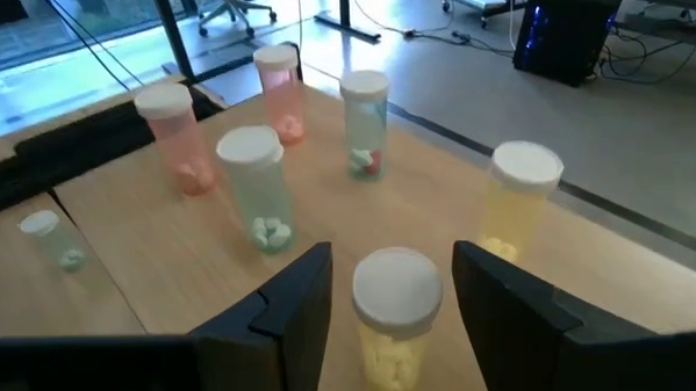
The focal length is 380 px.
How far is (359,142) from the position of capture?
0.735 ft

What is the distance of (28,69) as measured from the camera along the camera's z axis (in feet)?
9.17

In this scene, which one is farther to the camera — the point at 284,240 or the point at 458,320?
the point at 284,240

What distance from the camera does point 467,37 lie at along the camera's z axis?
2.85 metres

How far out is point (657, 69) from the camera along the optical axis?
2374mm

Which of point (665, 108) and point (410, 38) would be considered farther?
point (410, 38)

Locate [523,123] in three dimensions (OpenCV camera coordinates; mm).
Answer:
(963, -395, 2018)

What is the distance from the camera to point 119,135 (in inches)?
20.97

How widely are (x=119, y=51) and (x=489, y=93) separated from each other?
2784mm

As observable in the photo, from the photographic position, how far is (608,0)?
1.95 meters

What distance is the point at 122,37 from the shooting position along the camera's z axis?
10.435 ft

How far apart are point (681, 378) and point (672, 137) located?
8.052 feet

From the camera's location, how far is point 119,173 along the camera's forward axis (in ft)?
0.82

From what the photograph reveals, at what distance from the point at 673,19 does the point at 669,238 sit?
68.27 inches

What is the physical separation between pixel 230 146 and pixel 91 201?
5.03 inches

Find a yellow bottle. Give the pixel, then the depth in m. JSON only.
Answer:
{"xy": [395, 319], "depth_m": 0.100}

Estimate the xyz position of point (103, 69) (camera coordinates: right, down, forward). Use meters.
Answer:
(-1.759, -0.915, 2.755)

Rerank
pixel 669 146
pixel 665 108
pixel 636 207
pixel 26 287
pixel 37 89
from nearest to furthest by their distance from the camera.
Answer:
pixel 26 287
pixel 636 207
pixel 669 146
pixel 665 108
pixel 37 89
